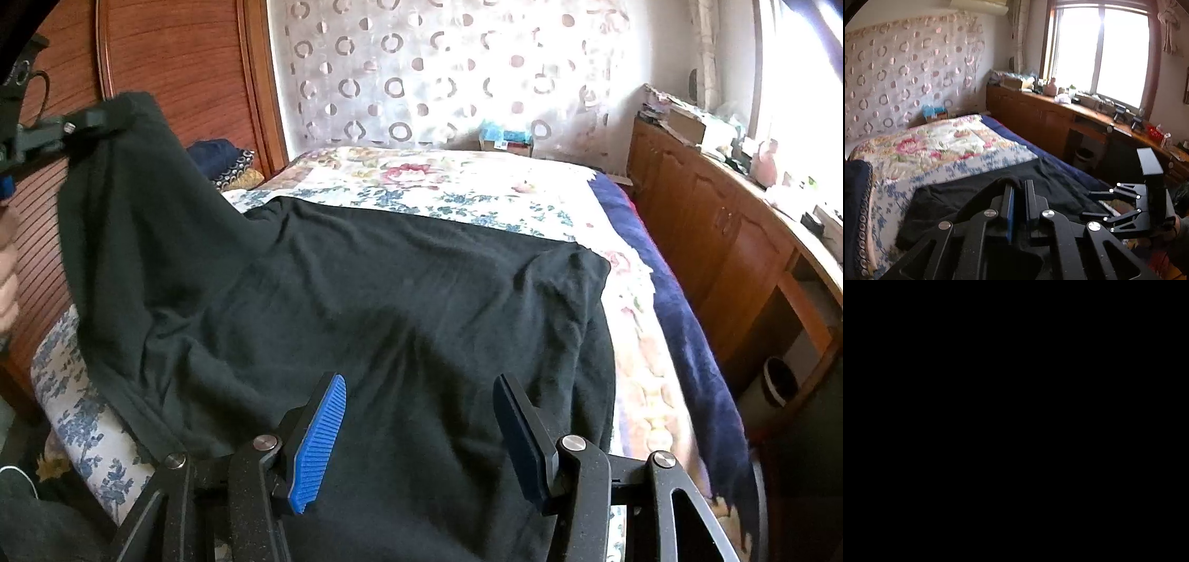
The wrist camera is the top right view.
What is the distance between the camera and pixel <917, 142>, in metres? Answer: 0.969
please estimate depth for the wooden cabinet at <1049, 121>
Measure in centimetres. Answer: 158.1
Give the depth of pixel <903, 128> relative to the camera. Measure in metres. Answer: 1.576
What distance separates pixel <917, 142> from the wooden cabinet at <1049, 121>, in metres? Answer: 1.286
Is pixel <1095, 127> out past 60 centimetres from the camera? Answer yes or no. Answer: Yes
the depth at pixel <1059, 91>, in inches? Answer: 68.0
